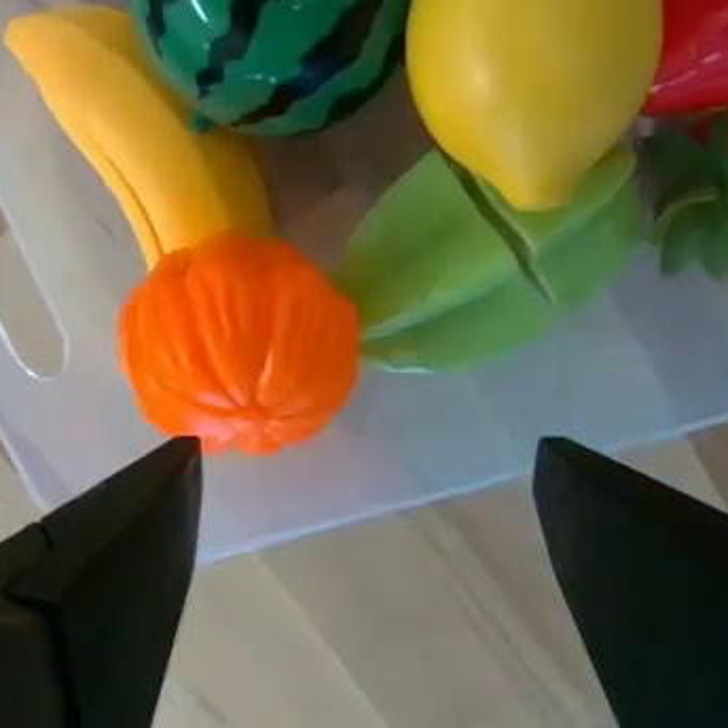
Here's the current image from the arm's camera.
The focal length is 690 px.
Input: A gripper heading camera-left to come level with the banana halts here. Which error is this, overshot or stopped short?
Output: stopped short
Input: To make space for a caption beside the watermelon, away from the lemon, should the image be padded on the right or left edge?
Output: left
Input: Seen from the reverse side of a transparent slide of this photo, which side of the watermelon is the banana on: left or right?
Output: right
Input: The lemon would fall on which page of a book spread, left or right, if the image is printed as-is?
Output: right
